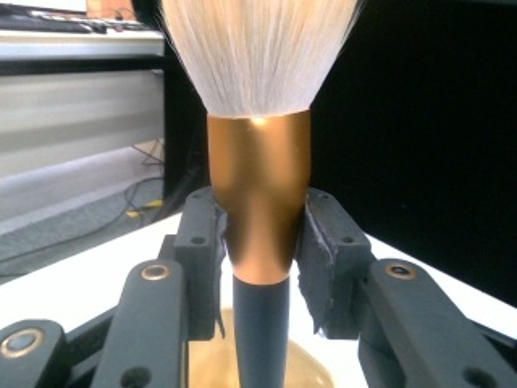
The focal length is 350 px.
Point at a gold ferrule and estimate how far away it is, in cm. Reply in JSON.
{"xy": [259, 146], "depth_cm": 8.1}
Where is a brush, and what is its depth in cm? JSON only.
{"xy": [259, 46], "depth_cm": 7.5}
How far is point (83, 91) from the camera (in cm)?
136.4
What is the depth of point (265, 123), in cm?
8.1
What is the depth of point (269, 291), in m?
0.10
